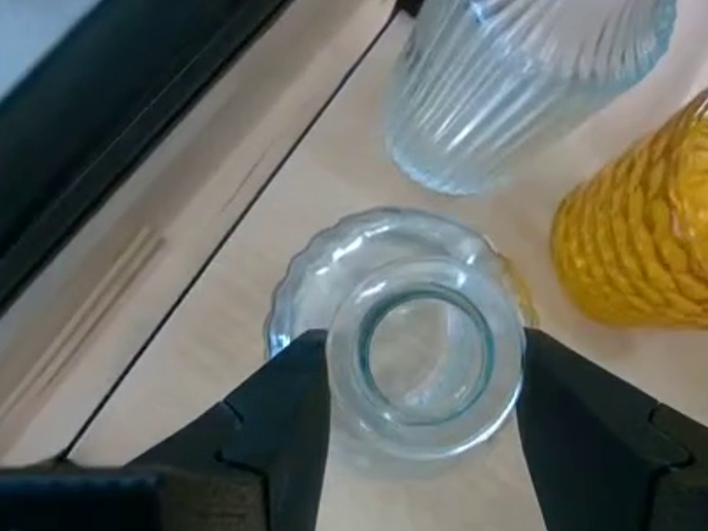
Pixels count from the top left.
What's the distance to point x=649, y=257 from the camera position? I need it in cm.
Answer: 15.6 cm
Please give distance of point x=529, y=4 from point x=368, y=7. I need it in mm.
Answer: 156 mm
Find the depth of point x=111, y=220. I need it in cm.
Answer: 22.9 cm
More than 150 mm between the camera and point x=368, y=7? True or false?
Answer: True
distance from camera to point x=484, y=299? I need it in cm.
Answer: 10.6 cm
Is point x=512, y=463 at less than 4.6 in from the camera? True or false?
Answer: False
